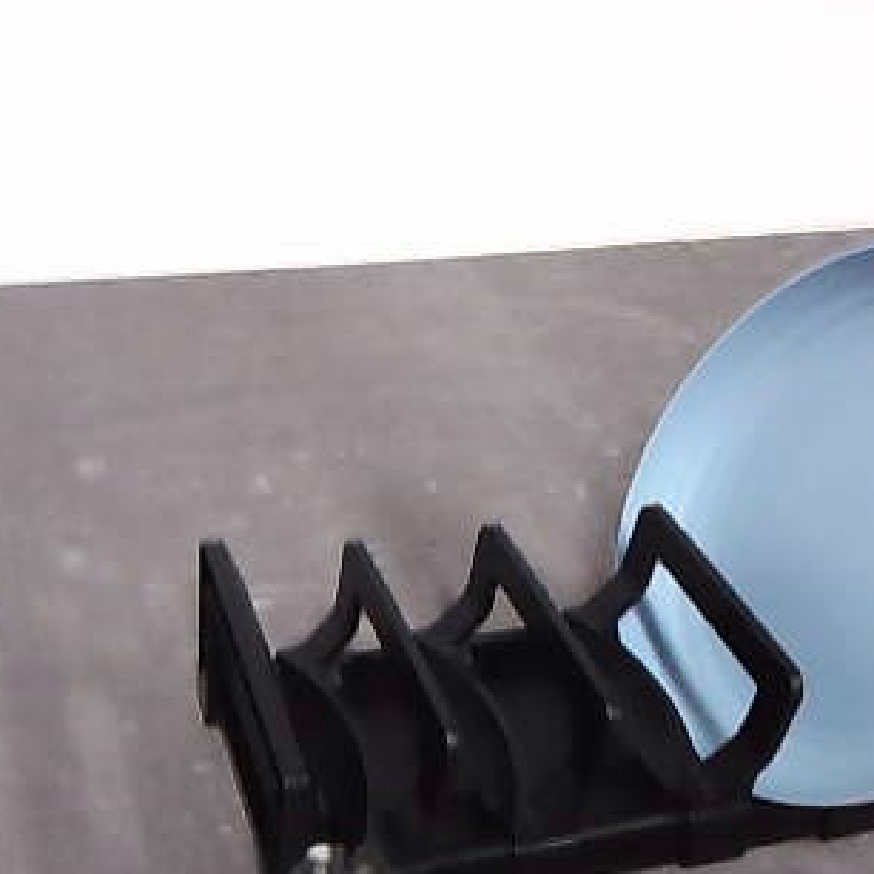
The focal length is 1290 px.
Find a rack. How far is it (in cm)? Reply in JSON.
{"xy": [522, 764], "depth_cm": 44.1}
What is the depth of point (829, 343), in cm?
47.8
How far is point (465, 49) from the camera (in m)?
0.726
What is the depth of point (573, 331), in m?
0.748
